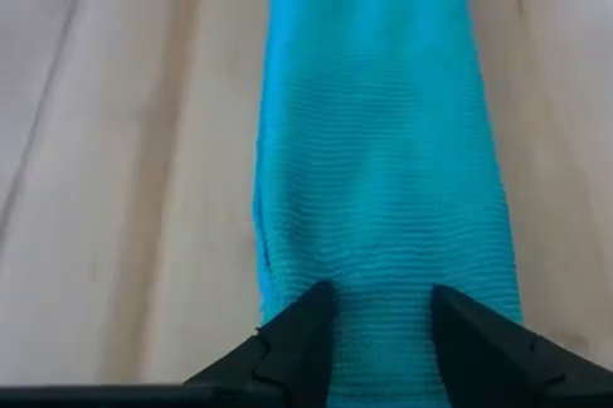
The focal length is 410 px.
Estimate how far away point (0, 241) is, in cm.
11.2
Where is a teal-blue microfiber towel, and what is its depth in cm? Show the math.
Pixel: (380, 207)
Edges: (254, 219), (505, 200)
Apparent size = √((505 - 254)² + (219 - 200)²) = 252 px
Real size ≈ 7.1 cm
Depth = focal length × real size / apparent size = 410 × 7.1 / 252 = 11.6 cm
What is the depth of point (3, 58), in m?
0.14
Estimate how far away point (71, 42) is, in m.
0.14
